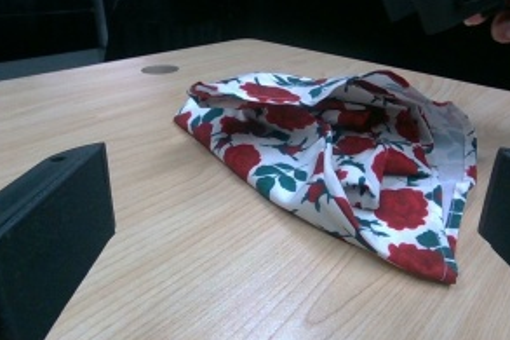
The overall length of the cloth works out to 17.1 centimeters.
